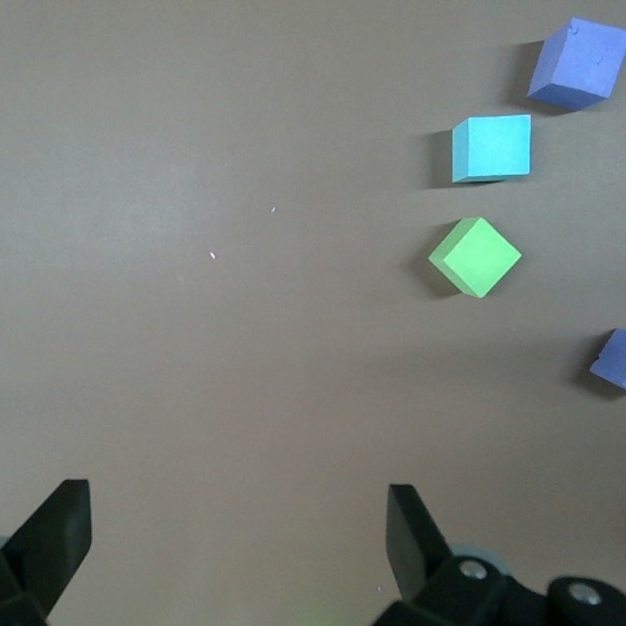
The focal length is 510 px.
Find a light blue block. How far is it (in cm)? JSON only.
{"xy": [492, 146], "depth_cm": 51.1}
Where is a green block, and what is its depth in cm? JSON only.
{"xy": [474, 254], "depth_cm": 52.6}
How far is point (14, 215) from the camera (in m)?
0.608
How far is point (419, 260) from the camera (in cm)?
59.1
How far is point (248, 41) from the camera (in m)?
0.563
